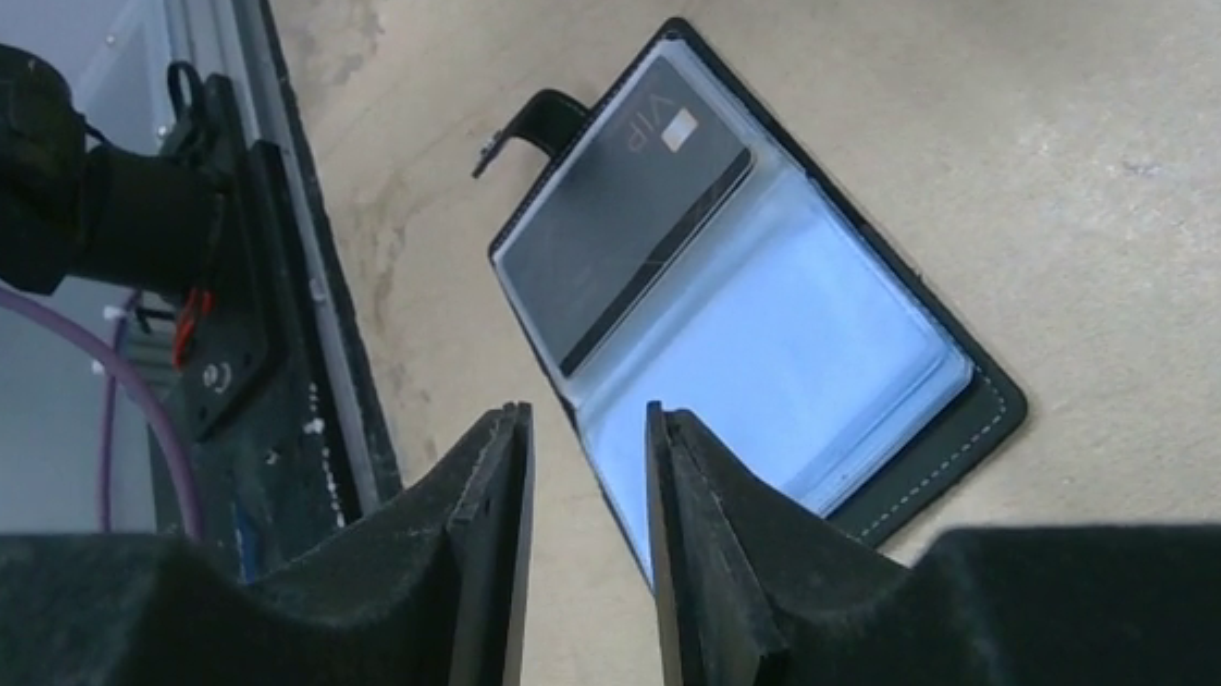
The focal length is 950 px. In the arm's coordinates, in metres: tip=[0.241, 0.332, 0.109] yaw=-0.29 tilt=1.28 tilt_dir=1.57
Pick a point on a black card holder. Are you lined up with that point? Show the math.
Black card holder: pixel (549, 125)
Where the gripper would land, going straight down: (869, 436)
Error right in the image ≈ -0.100 m
Error up in the image ≈ 0.107 m
Image right, in the arm's axes = (cos(yaw), sin(yaw)) = (cos(-0.29), sin(-0.29)) = (0.958, -0.286)
Image up, in the arm's axes = (-sin(yaw), cos(yaw)) = (0.286, 0.958)
Move = error right × image right + error up × image up = -0.100 × (0.958, -0.286) + 0.107 × (0.286, 0.958) = (-0.065, 0.131) m
Target = tip + move = (0.241, 0.332) + (-0.065, 0.131) = (0.176, 0.463) m
Length of the move = √((-0.065)² + 0.131²) = 0.146 m
Lined up (within 0.02 m)? 0.146 ≥ 0.02, so no
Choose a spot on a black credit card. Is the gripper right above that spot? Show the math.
Black credit card: pixel (658, 168)
Where the gripper would land, going straight down: (869, 436)
Error right in the image ≈ -0.056 m
Error up in the image ≈ 0.079 m
Image right, in the arm's axes = (cos(yaw), sin(yaw)) = (cos(-0.29), sin(-0.29)) = (0.958, -0.286)
Image up, in the arm's axes = (-sin(yaw), cos(yaw)) = (0.286, 0.958)
Move = error right × image right + error up × image up = -0.056 × (0.958, -0.286) + 0.079 × (0.286, 0.958) = (-0.031, 0.092) m
Target = tip + move = (0.241, 0.332) + (-0.031, 0.092) = (0.210, 0.424) m
Length of the move = √((-0.031)² + 0.092²) = 0.097 m
Lined up (within 0.02 m)? 0.097 ≥ 0.02, so no
